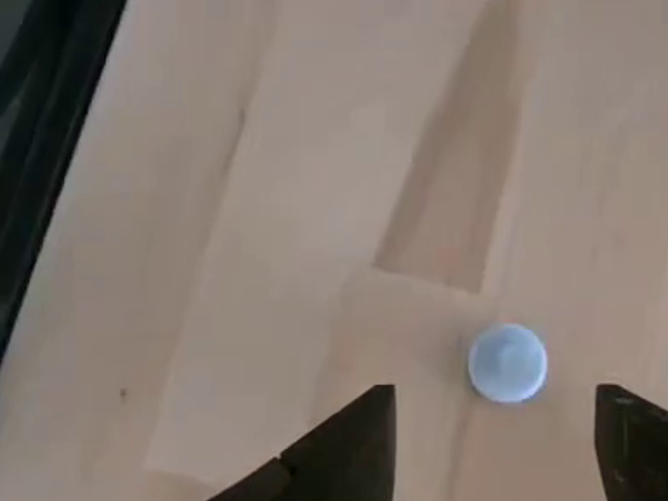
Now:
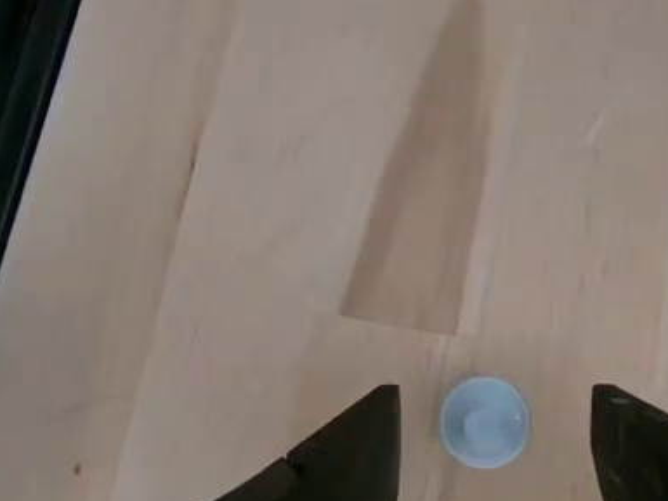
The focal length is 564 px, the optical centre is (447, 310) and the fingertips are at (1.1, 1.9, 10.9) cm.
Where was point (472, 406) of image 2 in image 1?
[502, 343]
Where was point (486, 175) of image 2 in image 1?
[512, 157]
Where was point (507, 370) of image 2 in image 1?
[526, 323]
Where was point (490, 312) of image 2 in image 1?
[511, 276]
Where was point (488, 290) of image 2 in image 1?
[511, 256]
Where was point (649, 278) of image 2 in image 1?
[655, 258]
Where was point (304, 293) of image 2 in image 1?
[341, 247]
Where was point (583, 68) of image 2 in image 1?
[608, 66]
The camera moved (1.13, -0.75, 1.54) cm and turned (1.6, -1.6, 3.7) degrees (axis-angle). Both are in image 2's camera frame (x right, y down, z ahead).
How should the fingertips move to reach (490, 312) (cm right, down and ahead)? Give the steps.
Match in image 1: (511, 276)
Lens distortion: small
Corrected for the turn = (511, 276) rotated by (-1.6, 1.6, -3.7) degrees = (525, 287)
Shift in x = 525 − 490 = 35 px
Pixels from centre = 525 − 447 = 78 px
Depth = (focal length × move right − pixels from centre × move ahead) ÷ shift = (564 × 1.13 − 78 × 1.54) ÷ 35 = (637.32 − 120.12) ÷ 35 = 517.2 ÷ 35 = 14.8 cm
Right of the camera = (x − centre x) × depth ÷ focal length = (490 − 447) × 14.8 ÷ 564 = 1.1 cm
Down from the camera = (y − centre y) × depth ÷ focal length = (312 − 310) × 14.8 ÷ 564 = 0.1 cm
Offset = (right, down, depth) − fingertips = (1.1, 0.1, 14.8) − (1.1, 1.9, 10.9) = (0.0, -1.8, 3.9) cm
Would the fingertips close on that exact spot? no
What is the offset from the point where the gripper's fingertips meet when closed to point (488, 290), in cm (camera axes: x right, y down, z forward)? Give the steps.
Match in image 1: (511, 256)
Lens distortion: small
Corrected for the turn = (511, 256) rotated by (-1.6, 1.6, -3.7) degrees = (524, 267)
Shift in x = 524 − 488 = 36 px
Pixels from centre = 524 − 447 = 77 px
Depth = (focal length × move right − pixels from centre × move ahead) ÷ shift = (564 × 1.13 − 77 × 1.54) ÷ 36 = (637.32 − 118.58) ÷ 36 = 518.74 ÷ 36 = 14.4 cm
Right of the camera = (x − centre x) × depth ÷ focal length = (488 − 447) × 14.4 ÷ 564 = 1.0 cm
Down from the camera = (y − centre y) × depth ÷ focal length = (290 − 310) × 14.4 ÷ 564 = -0.5 cm
Offset = (right, down, depth) − fingertips = (1.0, -0.5, 14.4) − (1.1, 1.9, 10.9) = (-0.1, -2.4, 3.5) cm
Would the fingertips close on that exact spot? no
